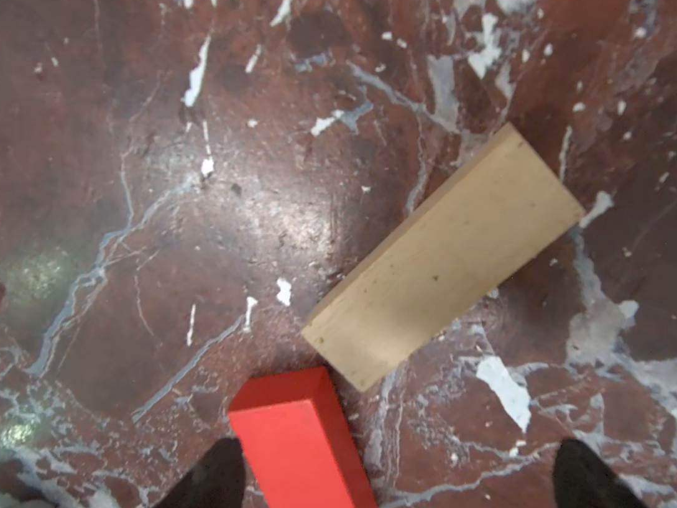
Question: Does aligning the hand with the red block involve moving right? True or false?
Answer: false

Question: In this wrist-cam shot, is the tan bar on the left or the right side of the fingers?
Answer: right

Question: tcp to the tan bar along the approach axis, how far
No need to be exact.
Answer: ~3 centimetres

